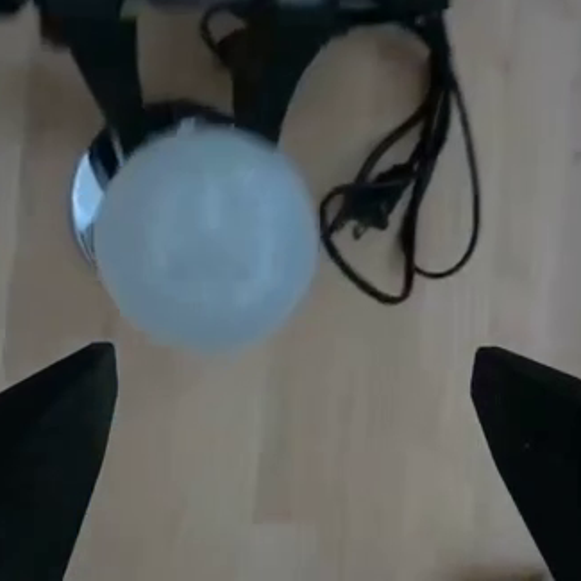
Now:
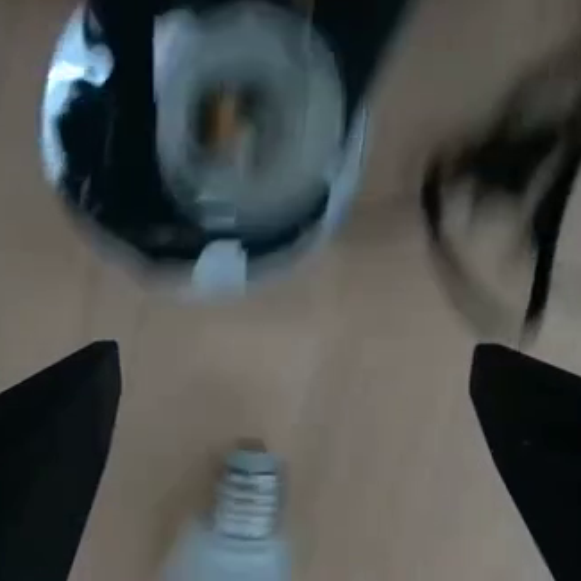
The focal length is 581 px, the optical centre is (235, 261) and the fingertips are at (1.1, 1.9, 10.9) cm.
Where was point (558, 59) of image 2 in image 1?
[392, 134]
